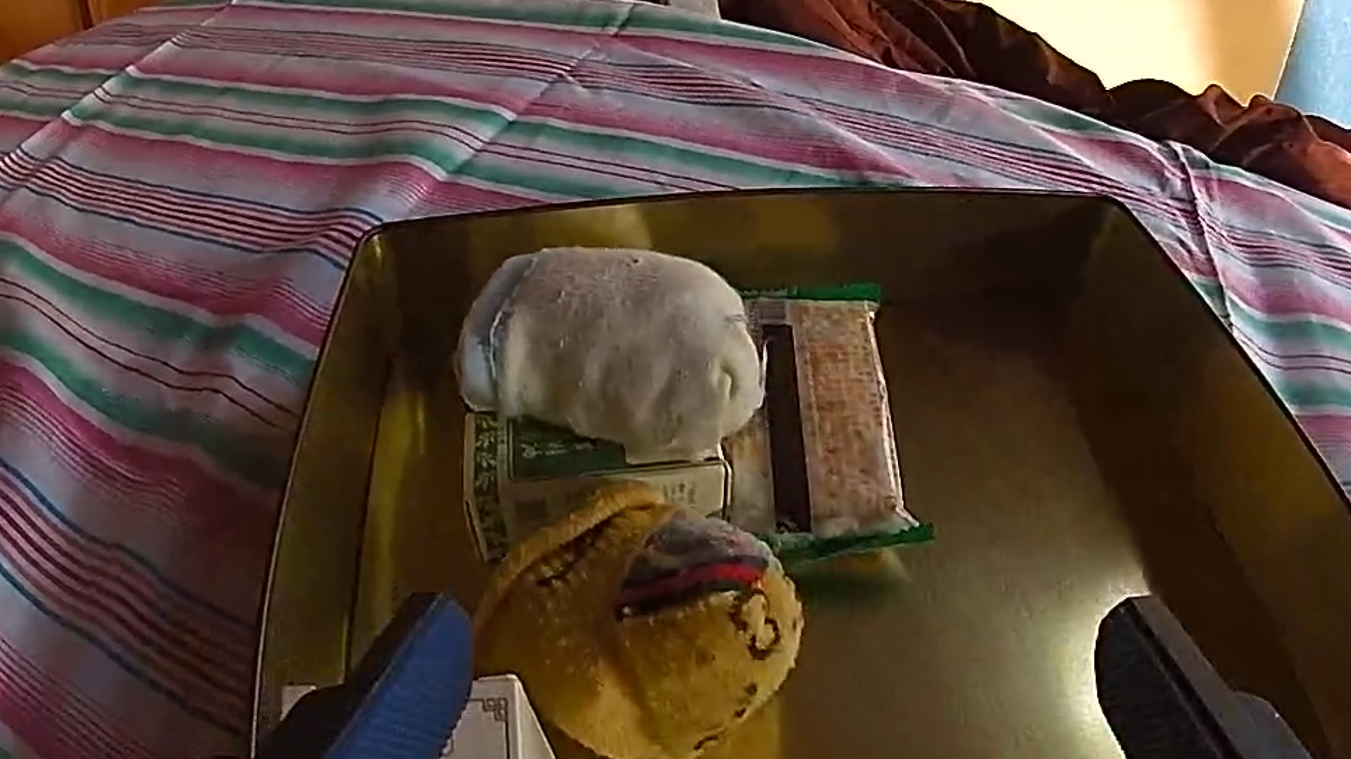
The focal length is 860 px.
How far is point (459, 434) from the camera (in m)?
0.264
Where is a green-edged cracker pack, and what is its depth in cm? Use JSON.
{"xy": [831, 425], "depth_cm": 25.7}
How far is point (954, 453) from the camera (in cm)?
27.9
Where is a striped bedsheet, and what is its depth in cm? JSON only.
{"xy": [87, 250], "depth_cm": 31.2}
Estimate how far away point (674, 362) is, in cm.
20.5
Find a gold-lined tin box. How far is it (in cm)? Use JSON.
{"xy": [1280, 446], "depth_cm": 23.5}
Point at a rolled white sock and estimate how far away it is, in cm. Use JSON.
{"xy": [606, 355], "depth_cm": 20.6}
